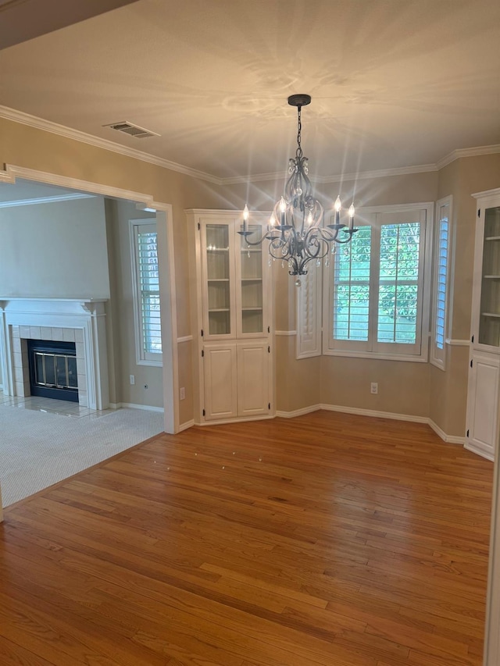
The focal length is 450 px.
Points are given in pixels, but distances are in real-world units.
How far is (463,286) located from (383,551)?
2.64 m

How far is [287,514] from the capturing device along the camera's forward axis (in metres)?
3.18

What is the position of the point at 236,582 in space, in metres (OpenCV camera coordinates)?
(-0.08, 1.38, 2.48)

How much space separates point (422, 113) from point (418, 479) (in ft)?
9.23

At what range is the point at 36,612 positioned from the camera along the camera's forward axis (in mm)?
2273

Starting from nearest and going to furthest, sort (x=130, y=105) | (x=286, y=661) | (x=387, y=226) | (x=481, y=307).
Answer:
1. (x=286, y=661)
2. (x=130, y=105)
3. (x=481, y=307)
4. (x=387, y=226)

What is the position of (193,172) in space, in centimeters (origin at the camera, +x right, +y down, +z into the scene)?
(-61, -172, 481)

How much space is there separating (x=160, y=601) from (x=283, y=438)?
2.47 metres

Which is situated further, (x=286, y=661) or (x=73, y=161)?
(x=73, y=161)

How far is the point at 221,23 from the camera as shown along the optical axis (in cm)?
197

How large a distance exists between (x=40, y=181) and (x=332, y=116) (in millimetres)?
2138

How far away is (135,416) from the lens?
5543 mm

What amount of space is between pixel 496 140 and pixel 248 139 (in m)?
2.12

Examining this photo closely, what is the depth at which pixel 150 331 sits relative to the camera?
220 inches

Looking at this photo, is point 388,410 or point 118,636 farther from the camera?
point 388,410

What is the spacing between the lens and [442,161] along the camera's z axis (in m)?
4.44

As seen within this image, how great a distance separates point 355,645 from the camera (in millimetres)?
2068

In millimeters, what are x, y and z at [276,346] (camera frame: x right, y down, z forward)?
(306, 155, 5246)

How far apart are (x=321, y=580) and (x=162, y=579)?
89 centimetres

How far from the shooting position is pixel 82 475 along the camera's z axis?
3.90 m

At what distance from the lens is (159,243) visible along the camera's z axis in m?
4.58

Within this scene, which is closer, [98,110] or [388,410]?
[98,110]

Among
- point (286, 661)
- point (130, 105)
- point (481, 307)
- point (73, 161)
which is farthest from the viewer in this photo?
point (481, 307)
